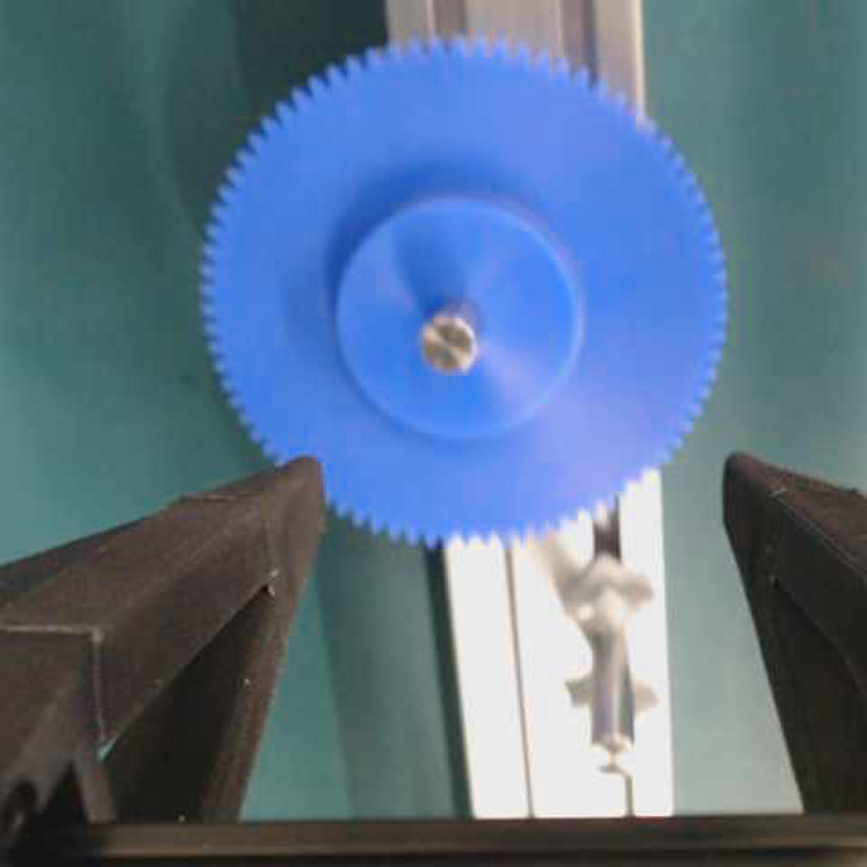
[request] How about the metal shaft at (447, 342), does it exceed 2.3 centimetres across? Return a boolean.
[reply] False
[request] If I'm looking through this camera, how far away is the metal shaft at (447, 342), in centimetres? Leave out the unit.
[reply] 23.5
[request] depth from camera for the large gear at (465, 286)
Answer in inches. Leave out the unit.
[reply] 9.8
